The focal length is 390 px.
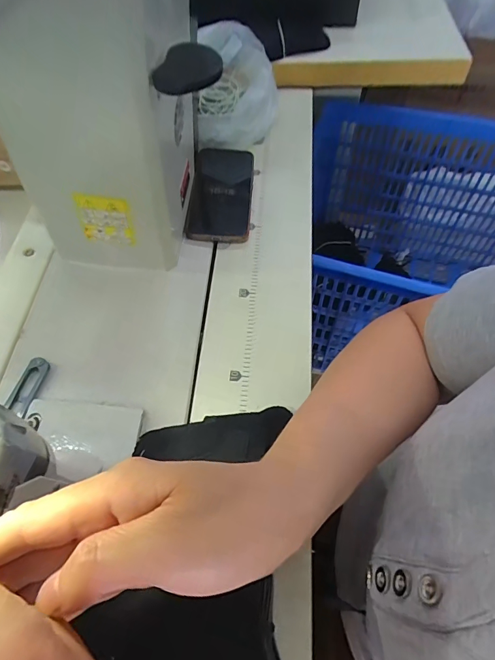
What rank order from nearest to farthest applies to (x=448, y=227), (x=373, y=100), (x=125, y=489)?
(x=125, y=489), (x=373, y=100), (x=448, y=227)

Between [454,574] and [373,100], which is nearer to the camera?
[454,574]

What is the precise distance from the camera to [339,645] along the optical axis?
0.379 meters

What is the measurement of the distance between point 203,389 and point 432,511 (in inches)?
8.97

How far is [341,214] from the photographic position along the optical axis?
1.091m

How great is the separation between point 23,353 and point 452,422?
0.373 metres

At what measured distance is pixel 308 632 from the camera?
0.288 m

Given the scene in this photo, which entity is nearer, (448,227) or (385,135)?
(385,135)

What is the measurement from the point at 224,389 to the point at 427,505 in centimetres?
21.3

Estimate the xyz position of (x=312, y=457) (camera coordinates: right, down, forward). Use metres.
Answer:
(0.031, 0.062, 0.188)

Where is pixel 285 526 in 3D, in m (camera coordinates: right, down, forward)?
(0.016, 0.081, 0.162)

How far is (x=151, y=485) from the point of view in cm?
15.5

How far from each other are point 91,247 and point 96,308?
0.212ft

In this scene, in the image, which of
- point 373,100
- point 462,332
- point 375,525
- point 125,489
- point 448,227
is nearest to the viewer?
point 125,489

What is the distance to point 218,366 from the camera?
0.388 metres

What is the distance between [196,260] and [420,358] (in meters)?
0.277

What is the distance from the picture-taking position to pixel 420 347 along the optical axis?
0.980 feet

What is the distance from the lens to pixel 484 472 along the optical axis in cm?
18.6

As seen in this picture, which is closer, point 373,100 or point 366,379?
point 366,379

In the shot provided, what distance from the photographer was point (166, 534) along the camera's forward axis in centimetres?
14.4

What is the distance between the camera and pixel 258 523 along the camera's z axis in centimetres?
15.7

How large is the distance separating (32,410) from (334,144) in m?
0.845

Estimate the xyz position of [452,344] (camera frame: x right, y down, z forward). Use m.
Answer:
(0.140, 0.010, 0.267)
